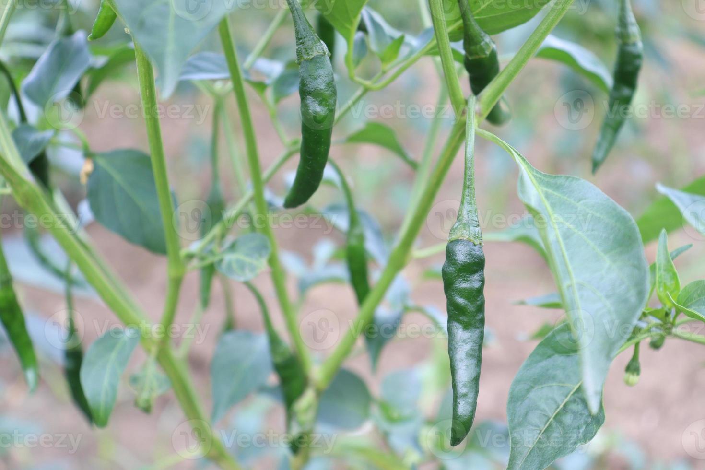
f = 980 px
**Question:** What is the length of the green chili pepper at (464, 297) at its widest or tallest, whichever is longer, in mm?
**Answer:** 102 mm

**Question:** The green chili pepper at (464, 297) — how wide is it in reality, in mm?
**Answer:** 10 mm

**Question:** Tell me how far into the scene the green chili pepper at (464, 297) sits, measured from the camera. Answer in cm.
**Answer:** 28.9 cm

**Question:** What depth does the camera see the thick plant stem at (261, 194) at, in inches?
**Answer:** 15.1 in

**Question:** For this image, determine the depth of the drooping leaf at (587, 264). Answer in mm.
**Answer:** 268 mm

